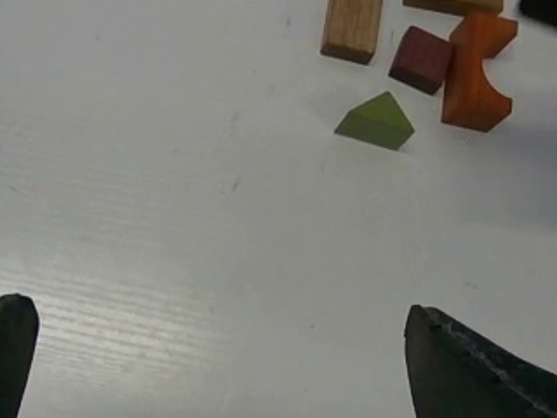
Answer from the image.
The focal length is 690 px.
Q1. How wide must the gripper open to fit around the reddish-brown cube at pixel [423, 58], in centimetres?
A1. Just about 3.1 cm.

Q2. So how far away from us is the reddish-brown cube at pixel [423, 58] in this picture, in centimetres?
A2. The camera is 39.4 cm from the reddish-brown cube at pixel [423, 58].

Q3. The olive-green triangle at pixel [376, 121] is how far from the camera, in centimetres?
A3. Depth: 36.6 cm.

